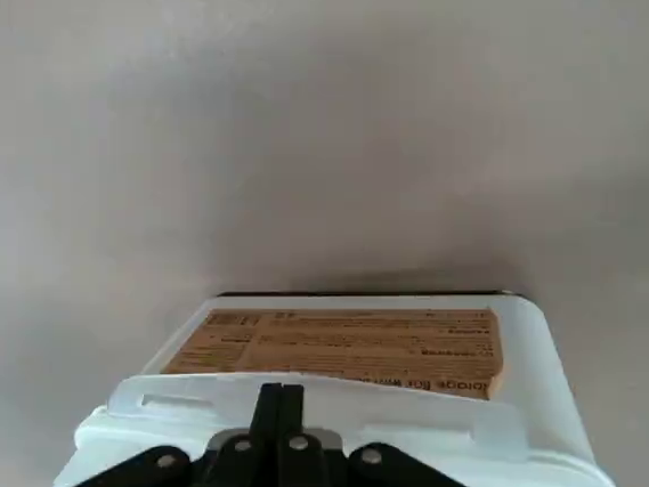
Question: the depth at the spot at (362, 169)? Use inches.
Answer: 8.6 inches

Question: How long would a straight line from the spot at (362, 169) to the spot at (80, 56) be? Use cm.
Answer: 15.8 centimeters

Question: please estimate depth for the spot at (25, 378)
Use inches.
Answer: 15.0 inches

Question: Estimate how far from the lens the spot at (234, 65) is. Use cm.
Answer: 20.9 centimeters

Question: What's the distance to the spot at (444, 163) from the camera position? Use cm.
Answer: 20.7 centimeters

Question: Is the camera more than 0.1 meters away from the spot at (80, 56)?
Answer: yes

